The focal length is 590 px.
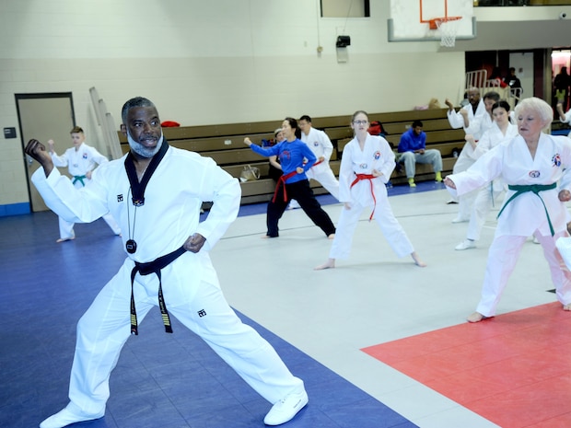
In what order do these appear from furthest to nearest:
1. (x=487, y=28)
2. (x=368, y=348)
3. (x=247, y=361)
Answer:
(x=487, y=28)
(x=368, y=348)
(x=247, y=361)

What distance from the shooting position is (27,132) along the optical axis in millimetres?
11947

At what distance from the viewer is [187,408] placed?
10.4ft

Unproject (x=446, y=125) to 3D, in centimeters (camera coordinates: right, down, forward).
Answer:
(402, -221, 1481)

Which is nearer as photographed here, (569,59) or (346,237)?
(346,237)

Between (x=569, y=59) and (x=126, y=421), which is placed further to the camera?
(x=569, y=59)

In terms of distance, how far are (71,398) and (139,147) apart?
4.44 ft

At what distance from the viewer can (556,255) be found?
426 cm

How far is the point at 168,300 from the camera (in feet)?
9.21

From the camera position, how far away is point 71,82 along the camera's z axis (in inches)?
473

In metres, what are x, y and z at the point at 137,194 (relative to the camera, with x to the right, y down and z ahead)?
(-0.69, -0.09, 2.74)

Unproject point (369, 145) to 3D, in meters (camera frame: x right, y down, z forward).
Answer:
(0.82, -0.66, 5.76)

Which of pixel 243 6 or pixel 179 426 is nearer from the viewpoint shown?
pixel 179 426

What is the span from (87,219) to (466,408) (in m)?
2.08

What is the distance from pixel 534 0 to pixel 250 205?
10855 mm

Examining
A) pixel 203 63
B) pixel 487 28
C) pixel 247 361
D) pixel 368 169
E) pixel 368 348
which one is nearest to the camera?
pixel 247 361

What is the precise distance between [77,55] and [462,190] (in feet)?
33.2

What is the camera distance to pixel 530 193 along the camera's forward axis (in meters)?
4.09

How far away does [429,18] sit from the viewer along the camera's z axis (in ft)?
33.8

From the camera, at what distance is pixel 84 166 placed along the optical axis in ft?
28.5

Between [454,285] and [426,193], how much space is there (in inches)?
240

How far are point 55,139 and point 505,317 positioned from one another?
408 inches

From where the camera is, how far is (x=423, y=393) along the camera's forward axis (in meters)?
3.14
